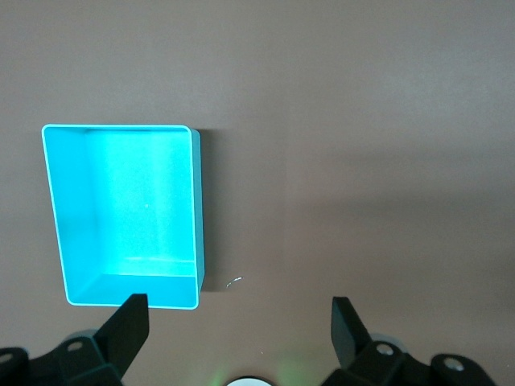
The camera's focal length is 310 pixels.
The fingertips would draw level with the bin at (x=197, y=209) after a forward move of forty centimetres.
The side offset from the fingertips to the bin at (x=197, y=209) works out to ten centimetres to the left.
